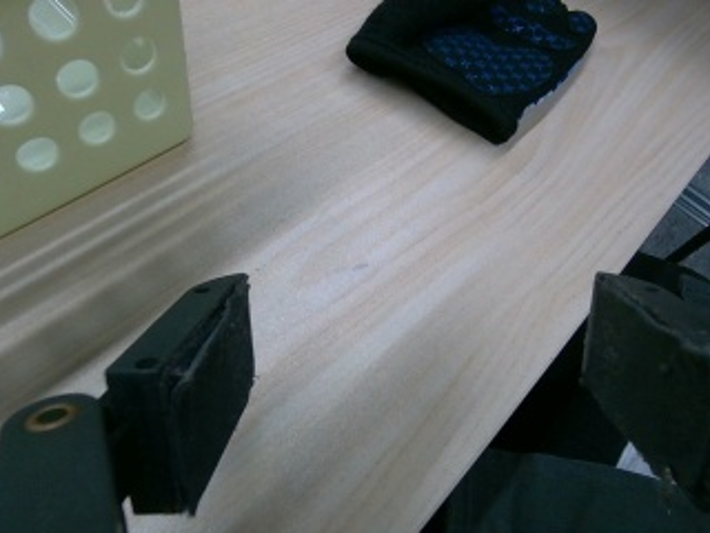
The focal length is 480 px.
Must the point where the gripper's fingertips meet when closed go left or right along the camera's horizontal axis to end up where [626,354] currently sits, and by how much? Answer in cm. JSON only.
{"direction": "right", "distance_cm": 3.1}

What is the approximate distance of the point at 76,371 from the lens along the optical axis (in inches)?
4.56

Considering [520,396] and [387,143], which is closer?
[520,396]

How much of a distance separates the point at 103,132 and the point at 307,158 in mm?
59

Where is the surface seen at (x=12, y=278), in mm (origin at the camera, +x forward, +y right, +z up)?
(125, -86, -3)

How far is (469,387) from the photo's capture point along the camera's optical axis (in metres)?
0.129

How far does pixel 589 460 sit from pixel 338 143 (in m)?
0.171

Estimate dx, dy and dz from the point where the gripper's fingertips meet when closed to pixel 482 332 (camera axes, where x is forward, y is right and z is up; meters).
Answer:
(0.025, 0.021, -0.011)

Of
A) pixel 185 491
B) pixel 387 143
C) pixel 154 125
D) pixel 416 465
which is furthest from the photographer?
pixel 387 143

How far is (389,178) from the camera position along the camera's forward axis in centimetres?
16.2

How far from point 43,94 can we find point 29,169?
0.021 meters

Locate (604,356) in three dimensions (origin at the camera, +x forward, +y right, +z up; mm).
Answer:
(88, 47, -17)

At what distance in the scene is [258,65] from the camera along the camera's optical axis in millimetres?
180

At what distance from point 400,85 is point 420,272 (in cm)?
8.4

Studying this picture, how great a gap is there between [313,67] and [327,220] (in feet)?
0.234

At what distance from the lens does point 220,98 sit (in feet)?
0.551

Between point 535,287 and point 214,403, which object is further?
point 535,287

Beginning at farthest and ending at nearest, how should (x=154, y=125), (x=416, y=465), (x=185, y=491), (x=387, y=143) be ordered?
1. (x=387, y=143)
2. (x=154, y=125)
3. (x=416, y=465)
4. (x=185, y=491)

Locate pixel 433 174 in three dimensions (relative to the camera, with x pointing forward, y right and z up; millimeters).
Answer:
(166, 28, 32)

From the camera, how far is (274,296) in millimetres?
134

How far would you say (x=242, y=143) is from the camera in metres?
0.160

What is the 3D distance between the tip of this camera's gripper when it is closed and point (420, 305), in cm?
2.7

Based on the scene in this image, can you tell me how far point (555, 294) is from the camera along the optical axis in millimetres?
149

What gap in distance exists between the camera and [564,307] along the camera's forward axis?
14.6cm

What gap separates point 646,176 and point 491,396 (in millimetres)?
119

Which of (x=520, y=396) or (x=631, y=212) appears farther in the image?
(x=631, y=212)

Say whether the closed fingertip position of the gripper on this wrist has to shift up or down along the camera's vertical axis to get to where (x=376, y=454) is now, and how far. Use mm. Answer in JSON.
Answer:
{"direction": "down", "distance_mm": 38}
